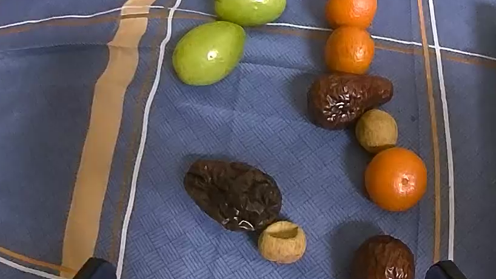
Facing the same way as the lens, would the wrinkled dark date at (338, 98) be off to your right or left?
right
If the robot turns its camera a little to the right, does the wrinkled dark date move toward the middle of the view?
yes
